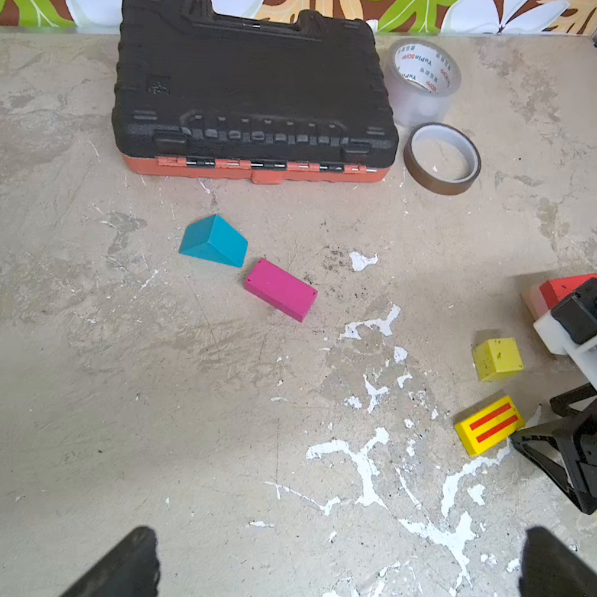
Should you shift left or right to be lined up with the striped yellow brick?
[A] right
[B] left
A
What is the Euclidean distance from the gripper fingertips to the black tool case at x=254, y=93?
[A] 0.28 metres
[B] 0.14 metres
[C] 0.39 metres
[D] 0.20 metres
C
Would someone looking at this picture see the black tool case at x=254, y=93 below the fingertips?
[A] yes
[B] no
B
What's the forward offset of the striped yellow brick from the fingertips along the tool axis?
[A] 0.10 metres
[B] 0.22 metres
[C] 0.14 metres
B
